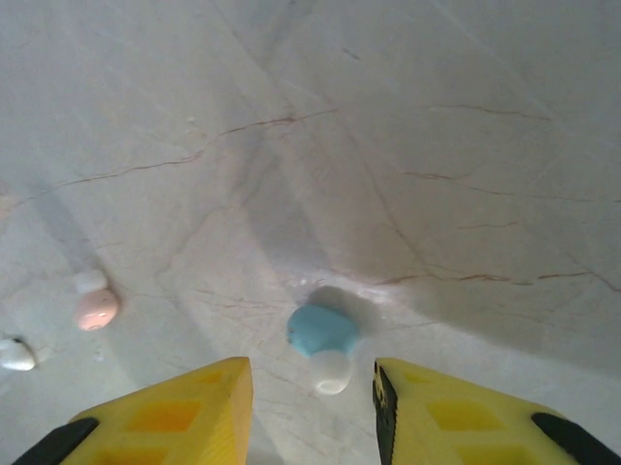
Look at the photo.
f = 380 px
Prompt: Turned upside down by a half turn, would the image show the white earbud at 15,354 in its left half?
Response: no

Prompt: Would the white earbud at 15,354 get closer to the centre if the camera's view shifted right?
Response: no

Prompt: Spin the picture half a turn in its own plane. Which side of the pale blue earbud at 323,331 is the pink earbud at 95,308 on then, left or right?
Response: right

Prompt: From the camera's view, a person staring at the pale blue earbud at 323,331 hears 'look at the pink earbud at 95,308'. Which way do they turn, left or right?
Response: left

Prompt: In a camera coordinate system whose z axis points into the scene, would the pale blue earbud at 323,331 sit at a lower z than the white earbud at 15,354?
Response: yes

